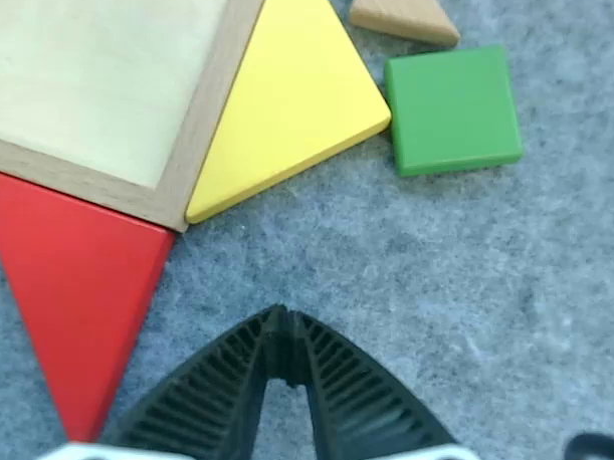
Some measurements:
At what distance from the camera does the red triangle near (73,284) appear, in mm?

about 130 mm

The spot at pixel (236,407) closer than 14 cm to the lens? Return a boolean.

true

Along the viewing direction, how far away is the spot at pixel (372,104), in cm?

about 13.2 cm

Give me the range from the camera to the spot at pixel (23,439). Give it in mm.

about 134 mm

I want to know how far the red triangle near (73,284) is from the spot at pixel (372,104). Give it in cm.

about 10.0 cm

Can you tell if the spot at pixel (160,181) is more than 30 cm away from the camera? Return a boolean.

false

